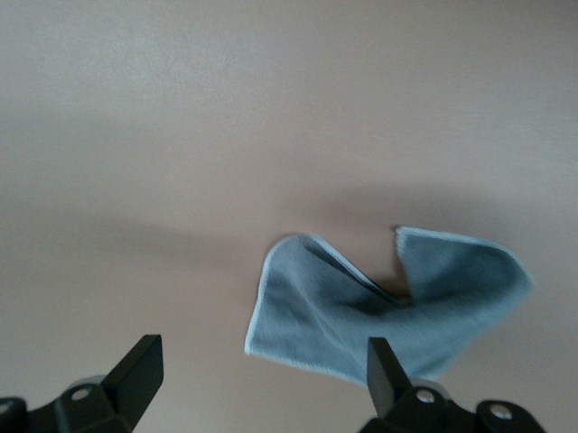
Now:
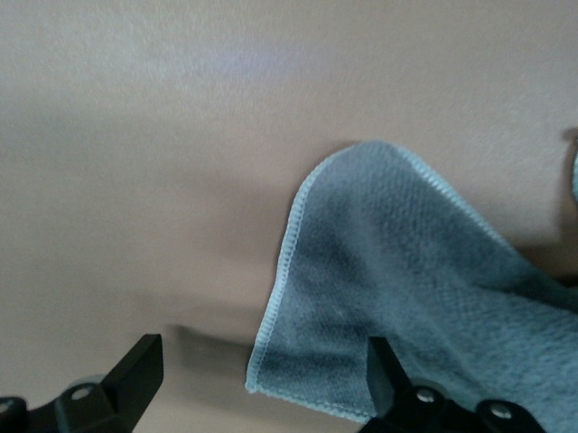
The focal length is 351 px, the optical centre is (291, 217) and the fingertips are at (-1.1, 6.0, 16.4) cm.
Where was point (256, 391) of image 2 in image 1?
[249, 353]
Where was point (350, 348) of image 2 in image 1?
[295, 330]
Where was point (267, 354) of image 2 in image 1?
[254, 335]
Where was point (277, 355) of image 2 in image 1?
[260, 335]
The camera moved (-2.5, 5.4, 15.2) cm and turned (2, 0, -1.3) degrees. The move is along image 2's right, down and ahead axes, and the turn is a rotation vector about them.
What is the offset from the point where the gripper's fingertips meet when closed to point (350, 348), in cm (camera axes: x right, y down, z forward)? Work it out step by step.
In image 1: (295, 330)
Lens distortion: small
With the camera's turn undone = (295, 330) rotated by (-2, 0, 1.3) degrees = (292, 344)
Shift in x = 292 - 350 = -58 px
Pixels from centre = 292 - 291 = 1 px
Depth = (focal length · move right - pixels from centre · move ahead) / shift = (351 · (-2.5) - 1 · 15.2) / (-58) = (-877.5 - 15.2) / (-58) = -892.7 / (-58) = 15.4 cm
Right of the camera = (x - centre x) · depth / focal length = (350 - 291) · 15.4 / 351 = 2.6 cm
Down from the camera = (y - centre y) · depth / focal length = (348 - 217) · 15.4 / 351 = 5.7 cm
Offset = (right, down, depth) - fingertips = (2.6, 5.7, 15.4) - (-1.1, 6.0, 16.4) = (3.7, -0.3, -1.0) cm
Would closing now pinch that exact spot? maybe
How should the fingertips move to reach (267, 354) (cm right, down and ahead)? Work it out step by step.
In image 1: (254, 335)
Lens distortion: small
With the camera's turn undone = (254, 335) rotated by (-2, 0, 1.3) degrees = (251, 348)
Shift in x = 251 - 267 = -16 px
Pixels from centre = 251 - 291 = -40 px
Depth = (focal length · move right - pixels from centre · move ahead) / shift = (351 · (-2.5) - (-40) · 15.2) / (-16) = (-877.5 - (-608)) / (-16) = -269.5 / (-16) = 16.8 cm
Right of the camera = (x - centre x) · depth / focal length = (267 - 291) · 16.8 / 351 = -1.1 cm
Down from the camera = (y - centre y) · depth / focal length = (354 - 217) · 16.8 / 351 = 6.6 cm
Offset = (right, down, depth) - fingertips = (-1.1, 6.6, 16.8) - (-1.1, 6.0, 16.4) = (0.0, 0.6, 0.4) cm
Would closing now pinch that exact spot? yes
